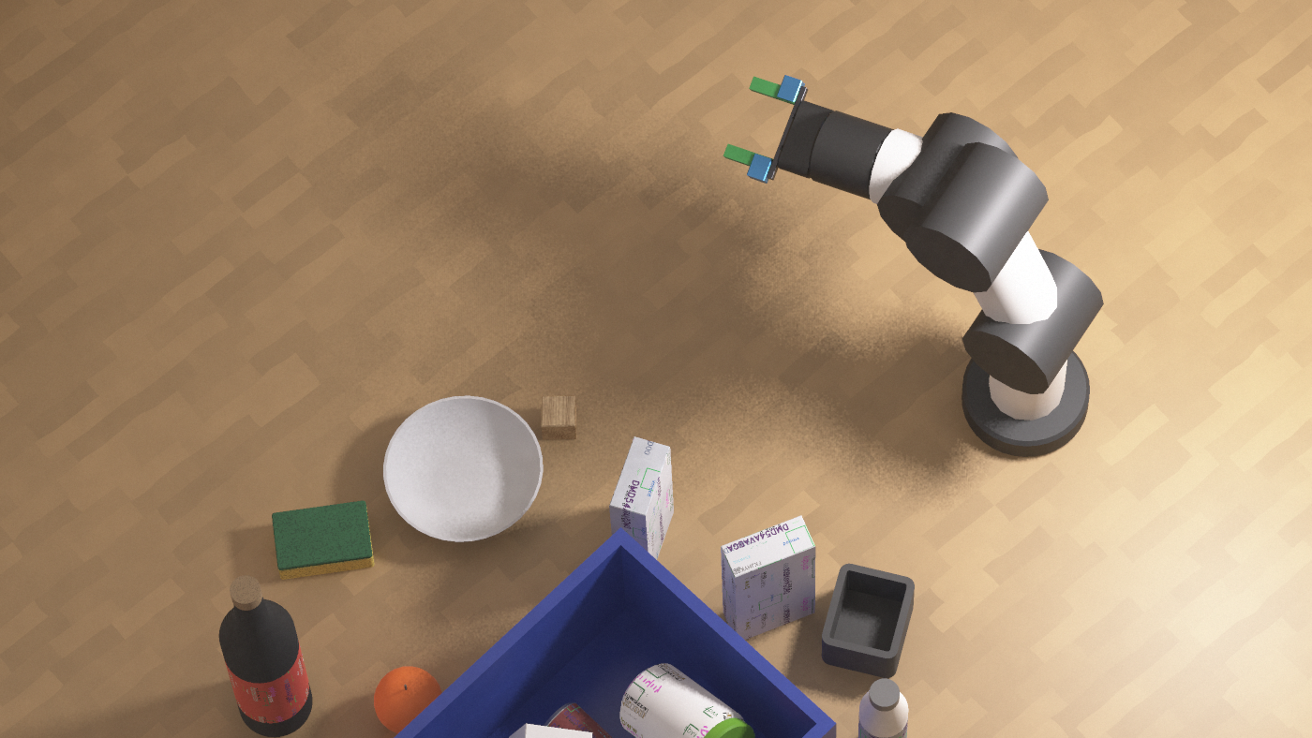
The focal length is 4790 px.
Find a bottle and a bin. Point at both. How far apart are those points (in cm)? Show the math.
Bottle: pixel (264, 662), depth ≈ 471.9 cm
Bin: pixel (868, 620), depth ≈ 492.7 cm
Gap in the image plane ≈ 60.4 cm
Depth gap = 492.7 − 471.9 = 20.8 cm
Total distance = √(gap in the image plane² + depth gap²) = √(60.4² + 20.8²) = 63.9 cm
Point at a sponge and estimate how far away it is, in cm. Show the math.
Location: (322, 539)
Edges: (275, 546), (369, 533)
Size in pixels = √((369 − 275)² + (546 − 533)²) = 95 px
True size ≈ 9.8 cm
Depth = focal length × true size ÷ size in pixels = 4790 × 9.8 ÷ 95 = 494.1 cm
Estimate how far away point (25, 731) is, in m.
4.902
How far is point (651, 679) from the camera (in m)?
4.779
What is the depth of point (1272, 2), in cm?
522.9
